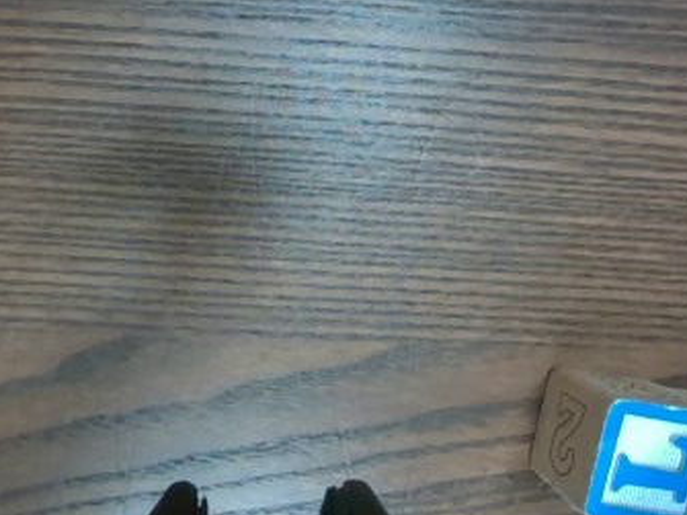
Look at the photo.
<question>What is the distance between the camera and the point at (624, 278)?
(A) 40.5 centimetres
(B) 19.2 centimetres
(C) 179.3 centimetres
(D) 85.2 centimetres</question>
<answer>B</answer>
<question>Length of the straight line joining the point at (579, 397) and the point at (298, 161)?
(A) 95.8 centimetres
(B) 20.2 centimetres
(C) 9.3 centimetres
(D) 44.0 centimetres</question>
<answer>C</answer>
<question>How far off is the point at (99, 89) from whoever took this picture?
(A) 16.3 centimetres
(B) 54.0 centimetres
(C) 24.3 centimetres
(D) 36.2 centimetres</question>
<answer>A</answer>
